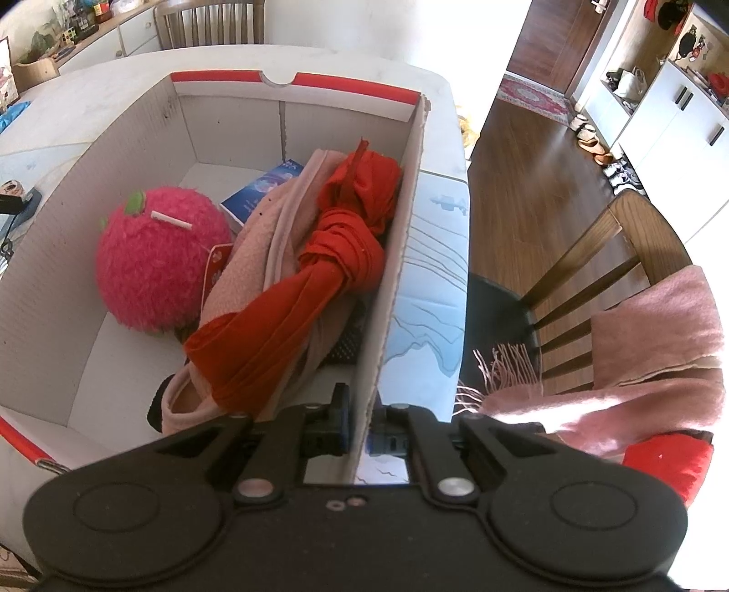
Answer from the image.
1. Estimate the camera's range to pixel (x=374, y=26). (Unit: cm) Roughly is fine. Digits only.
86
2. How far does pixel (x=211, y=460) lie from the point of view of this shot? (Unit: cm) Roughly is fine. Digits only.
6
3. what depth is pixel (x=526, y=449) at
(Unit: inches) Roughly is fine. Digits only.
3
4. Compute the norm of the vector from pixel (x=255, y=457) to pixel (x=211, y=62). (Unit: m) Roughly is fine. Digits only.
0.60
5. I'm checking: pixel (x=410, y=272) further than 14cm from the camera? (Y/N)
Y
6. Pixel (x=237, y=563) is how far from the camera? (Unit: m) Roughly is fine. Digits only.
0.04
